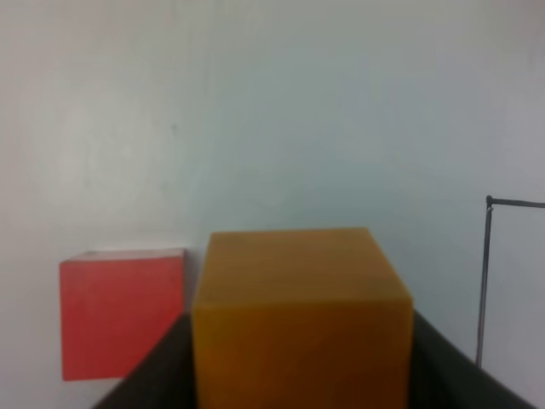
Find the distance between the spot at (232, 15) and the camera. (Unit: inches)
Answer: 8.7
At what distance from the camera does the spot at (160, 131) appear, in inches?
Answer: 8.5
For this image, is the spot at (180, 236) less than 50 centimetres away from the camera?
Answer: yes
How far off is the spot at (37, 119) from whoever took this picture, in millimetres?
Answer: 208
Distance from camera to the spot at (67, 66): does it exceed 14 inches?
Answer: no
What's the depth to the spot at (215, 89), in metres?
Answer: 0.221
